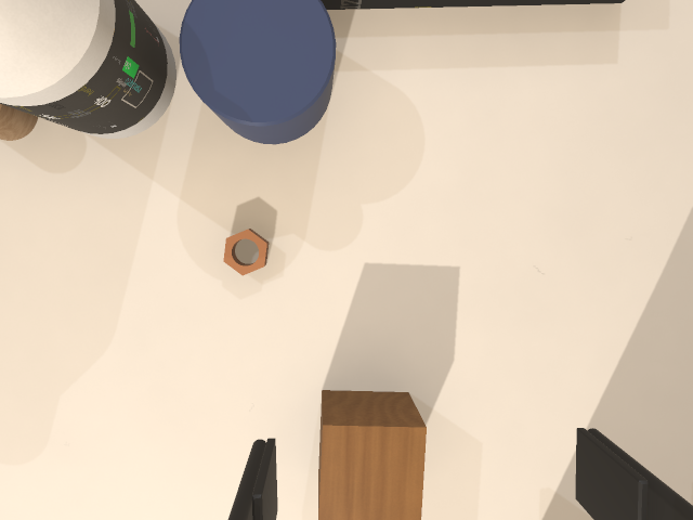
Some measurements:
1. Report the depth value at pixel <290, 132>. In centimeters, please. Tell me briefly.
Close to 22.7 centimeters.
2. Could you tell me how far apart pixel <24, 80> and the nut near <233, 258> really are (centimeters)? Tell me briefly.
I'd say 11.2 centimeters.
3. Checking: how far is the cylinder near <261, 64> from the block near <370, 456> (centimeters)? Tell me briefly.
It comes to 16.5 centimeters.
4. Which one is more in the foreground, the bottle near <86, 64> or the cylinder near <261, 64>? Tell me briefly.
The bottle, it seems.
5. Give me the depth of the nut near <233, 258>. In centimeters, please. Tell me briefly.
Maybe 24.6 centimeters.
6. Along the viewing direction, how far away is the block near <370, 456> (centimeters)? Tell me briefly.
That's 22.2 centimeters.
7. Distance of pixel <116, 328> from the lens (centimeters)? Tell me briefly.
About 25.5 centimeters from the camera.
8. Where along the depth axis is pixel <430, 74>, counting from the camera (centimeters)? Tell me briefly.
Maybe 25.3 centimeters.
